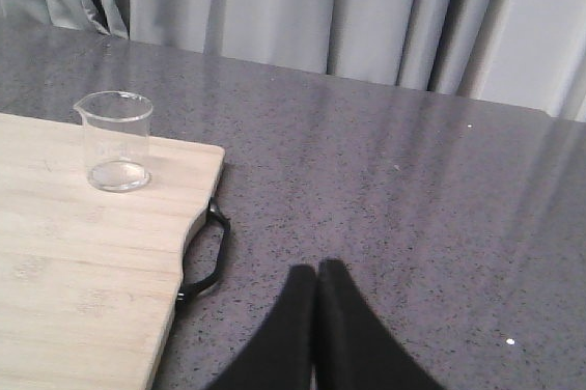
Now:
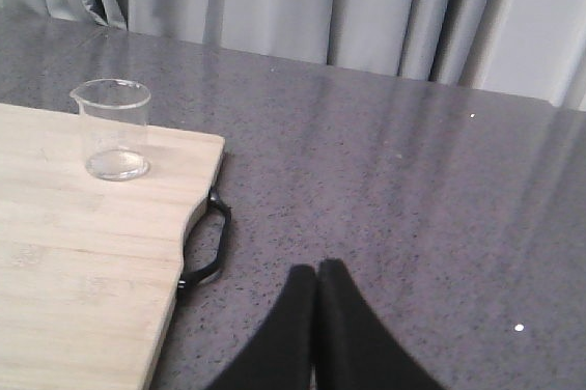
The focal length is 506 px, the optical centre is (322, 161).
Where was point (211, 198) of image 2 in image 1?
[210, 209]
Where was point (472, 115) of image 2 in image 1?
[469, 125]
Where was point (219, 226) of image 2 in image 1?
[218, 238]
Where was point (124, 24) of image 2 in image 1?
[126, 33]
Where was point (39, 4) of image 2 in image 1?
[42, 13]
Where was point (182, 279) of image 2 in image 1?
[181, 291]
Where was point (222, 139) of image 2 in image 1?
[222, 150]
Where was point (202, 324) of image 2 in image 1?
[200, 336]
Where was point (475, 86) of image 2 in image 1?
[473, 96]
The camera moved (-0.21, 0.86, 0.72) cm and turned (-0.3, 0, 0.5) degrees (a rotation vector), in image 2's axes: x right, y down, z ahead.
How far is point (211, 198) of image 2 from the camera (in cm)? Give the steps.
Same point in image 1: (210, 209)
Lens distortion: small
Corrected for the turn = (210, 209) rotated by (0.3, 0, -0.5) degrees = (210, 207)
Disparity in y = 207 - 198 = 9 px, too small to triangulate
Depth: about 38.6 cm
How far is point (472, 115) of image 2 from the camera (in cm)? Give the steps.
Same point in image 1: (469, 125)
Lens distortion: small
Corrected for the turn = (469, 125) rotated by (0.3, 0, -0.5) degrees = (469, 121)
Disparity in y = 121 - 115 = 6 px, too small to triangulate
Depth: about 68.4 cm
